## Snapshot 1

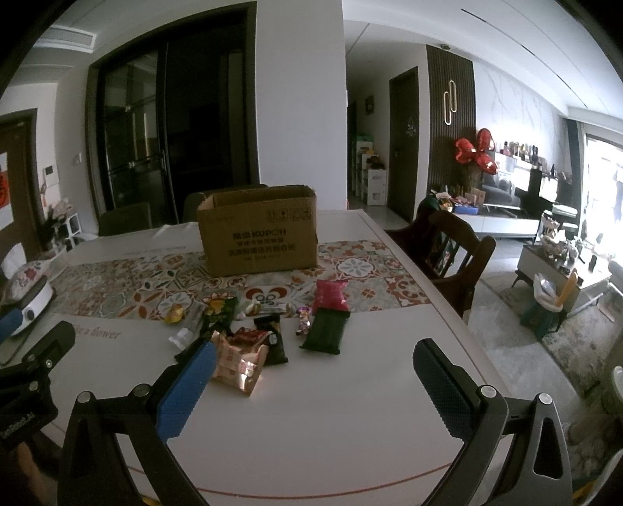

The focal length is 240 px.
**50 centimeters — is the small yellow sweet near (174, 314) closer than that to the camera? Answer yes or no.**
yes

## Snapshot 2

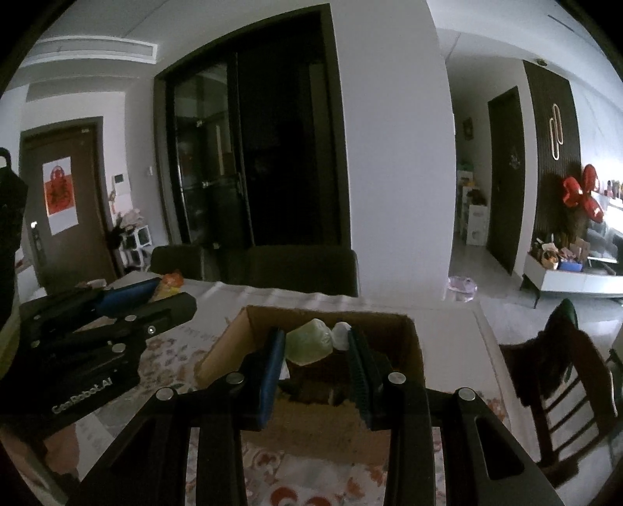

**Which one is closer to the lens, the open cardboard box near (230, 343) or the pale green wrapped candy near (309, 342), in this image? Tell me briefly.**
Closer: the pale green wrapped candy

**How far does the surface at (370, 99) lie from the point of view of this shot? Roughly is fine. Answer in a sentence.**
The camera is 99 centimeters from the surface at (370, 99).

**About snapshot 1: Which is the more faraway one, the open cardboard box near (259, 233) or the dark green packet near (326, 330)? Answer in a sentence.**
I'd go with the open cardboard box.

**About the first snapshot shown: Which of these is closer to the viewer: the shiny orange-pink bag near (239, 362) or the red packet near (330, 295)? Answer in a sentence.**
The nearer one is the shiny orange-pink bag.

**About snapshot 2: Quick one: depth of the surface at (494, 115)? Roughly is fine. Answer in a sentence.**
I'd estimate 193 centimeters.

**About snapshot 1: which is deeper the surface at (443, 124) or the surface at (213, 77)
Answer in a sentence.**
The surface at (443, 124) is further away.

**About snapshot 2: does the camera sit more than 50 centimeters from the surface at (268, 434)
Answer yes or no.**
no

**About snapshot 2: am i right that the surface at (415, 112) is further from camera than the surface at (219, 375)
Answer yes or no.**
yes

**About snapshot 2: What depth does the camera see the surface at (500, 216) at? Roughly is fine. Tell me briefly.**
Somewhere near 225 centimeters.

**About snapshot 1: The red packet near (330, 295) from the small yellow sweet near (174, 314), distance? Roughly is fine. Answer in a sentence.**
It comes to 26 centimeters.

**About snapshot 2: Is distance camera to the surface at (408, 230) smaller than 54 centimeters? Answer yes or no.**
no

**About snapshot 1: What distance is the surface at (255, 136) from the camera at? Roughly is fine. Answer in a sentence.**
It's roughly 134 centimeters from the lens.

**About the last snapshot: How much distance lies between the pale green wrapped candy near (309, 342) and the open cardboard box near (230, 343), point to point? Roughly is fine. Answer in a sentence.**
My estimate is 21 centimeters.

